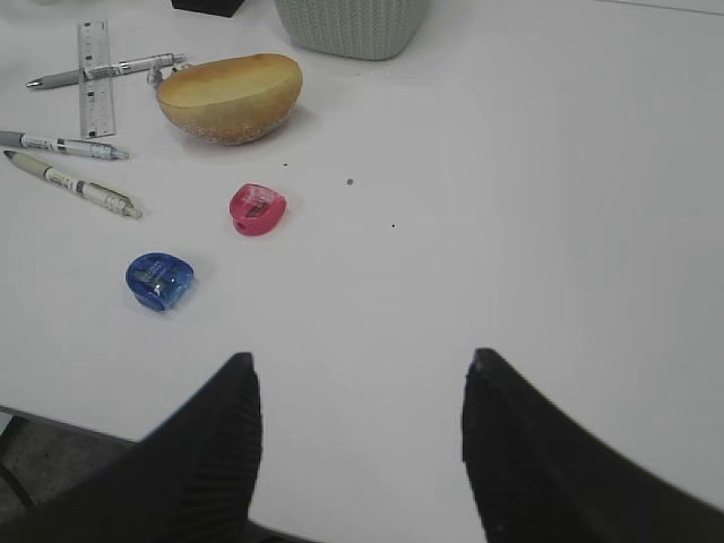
In a straight line, how far is the red pencil sharpener near column 257, row 206 from the fingertips in millimeters? About 313 mm straight-line.
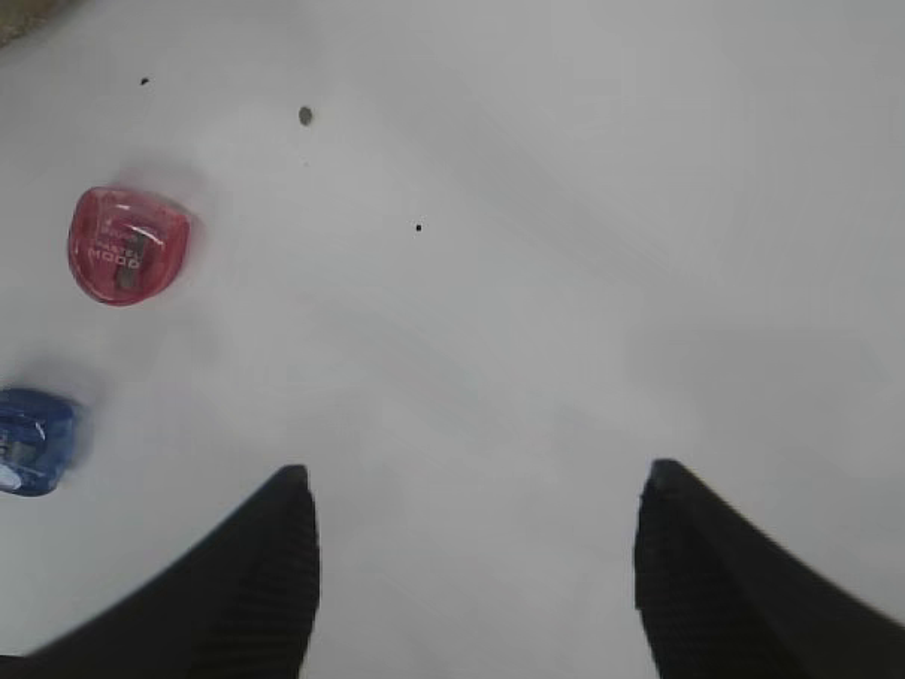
In a straight line, how far is the blue pencil sharpener near column 38, row 421 from the fingertips in millimeters? About 227 mm straight-line.
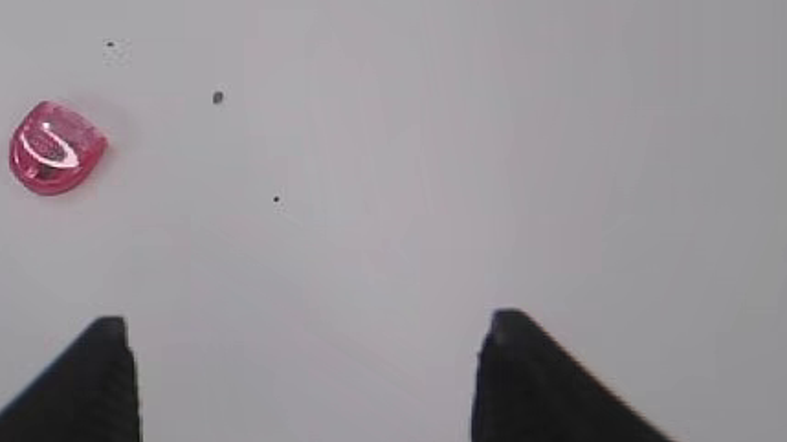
In a straight line, how far is the red pencil sharpener from the fingertips in millimeters? About 314 mm straight-line.
